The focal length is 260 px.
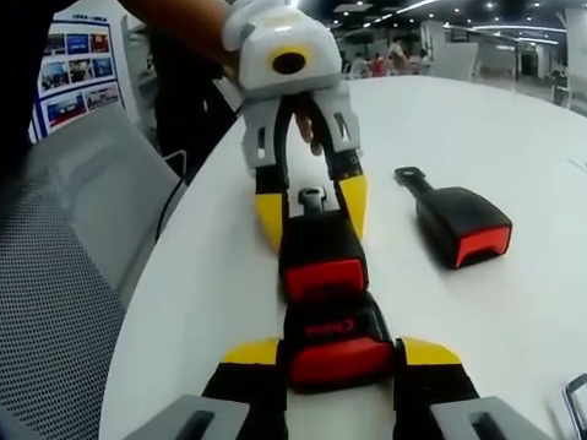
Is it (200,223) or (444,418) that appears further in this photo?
(200,223)

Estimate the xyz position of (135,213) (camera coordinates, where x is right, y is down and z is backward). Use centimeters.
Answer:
(-23.4, -1.1, -33.2)

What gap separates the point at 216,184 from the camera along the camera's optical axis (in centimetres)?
39.7

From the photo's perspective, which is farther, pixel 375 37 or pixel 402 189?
pixel 375 37

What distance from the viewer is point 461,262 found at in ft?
0.47

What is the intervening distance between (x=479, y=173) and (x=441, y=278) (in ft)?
0.63

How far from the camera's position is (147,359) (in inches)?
5.73

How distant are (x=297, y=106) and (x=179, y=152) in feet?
4.75

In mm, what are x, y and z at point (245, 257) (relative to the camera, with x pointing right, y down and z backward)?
(-42, 32, -221)

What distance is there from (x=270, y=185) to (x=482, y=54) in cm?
614.0

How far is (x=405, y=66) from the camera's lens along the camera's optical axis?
3.90m

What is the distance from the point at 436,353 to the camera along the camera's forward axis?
0.260ft

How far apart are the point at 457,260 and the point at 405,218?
0.256ft

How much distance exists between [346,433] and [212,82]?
4.380 feet

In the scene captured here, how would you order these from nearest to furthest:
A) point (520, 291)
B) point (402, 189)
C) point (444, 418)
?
point (444, 418) < point (520, 291) < point (402, 189)

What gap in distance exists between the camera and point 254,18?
15.1cm

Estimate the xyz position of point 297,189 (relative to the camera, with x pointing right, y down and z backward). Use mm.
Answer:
(4, -36, -306)

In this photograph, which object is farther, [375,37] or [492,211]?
[375,37]

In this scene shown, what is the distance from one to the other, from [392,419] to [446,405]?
0.172ft

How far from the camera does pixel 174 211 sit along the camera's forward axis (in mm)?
352

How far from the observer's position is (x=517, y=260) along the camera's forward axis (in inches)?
5.48

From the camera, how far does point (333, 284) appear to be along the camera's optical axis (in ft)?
0.48

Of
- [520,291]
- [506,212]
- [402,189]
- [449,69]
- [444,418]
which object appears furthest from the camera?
[449,69]
